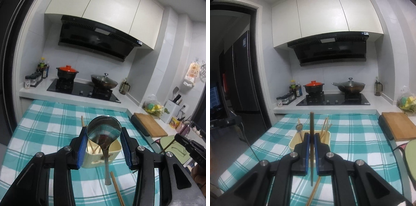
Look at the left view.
1. Which is closer to the camera if you compare the tablecloth near (49, 120) and the spoon near (104, 134)?
spoon
2. how far away is the tablecloth near (49, 120) from the spoon near (104, 134)
(in inches)
21.9
3. How do pixel (113, 25) and pixel (36, 130) compare, which is closer to the camera?
pixel (36, 130)
4. Distance from camera: which is greater, pixel (66, 132) or pixel (166, 131)?
pixel (166, 131)
5. Is pixel (88, 37) further away from the camera than pixel (93, 67)? Yes or no?
No.
6. From where this photo was taken, how far away is pixel (98, 101), in inches?
35.2
7. Measure pixel (93, 67) to pixel (66, 132), straight line. (in inches)
39.2
